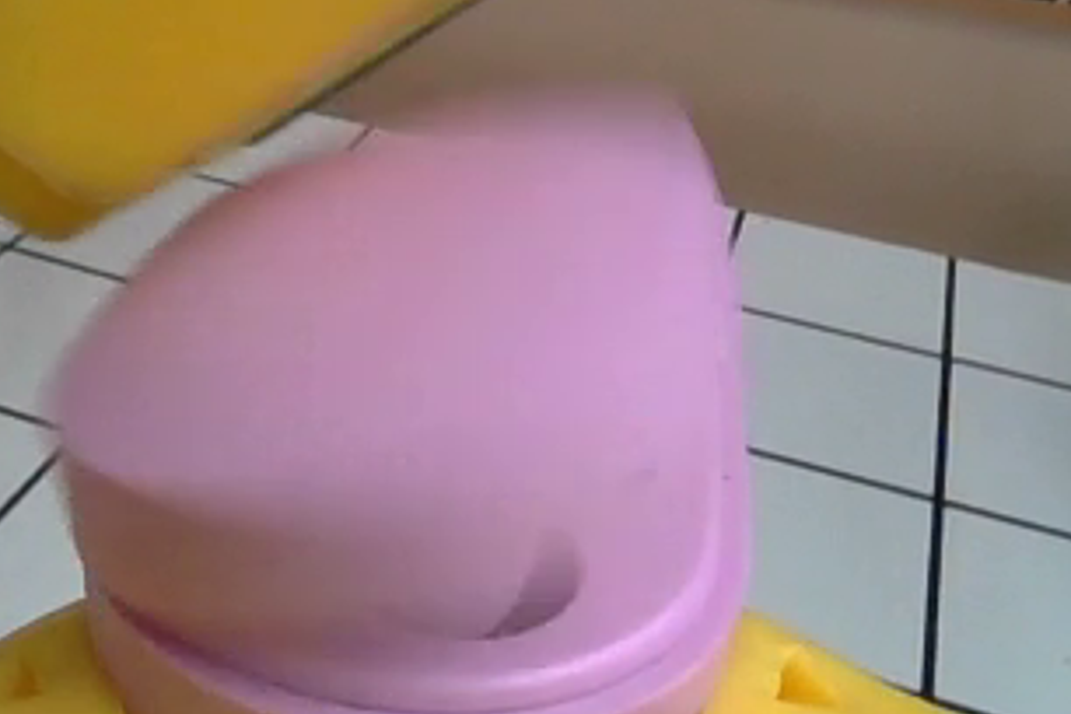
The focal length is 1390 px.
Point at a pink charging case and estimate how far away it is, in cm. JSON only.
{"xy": [404, 418], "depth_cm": 7.4}
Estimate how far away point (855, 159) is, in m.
0.73
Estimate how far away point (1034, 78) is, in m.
0.68
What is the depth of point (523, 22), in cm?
76.4
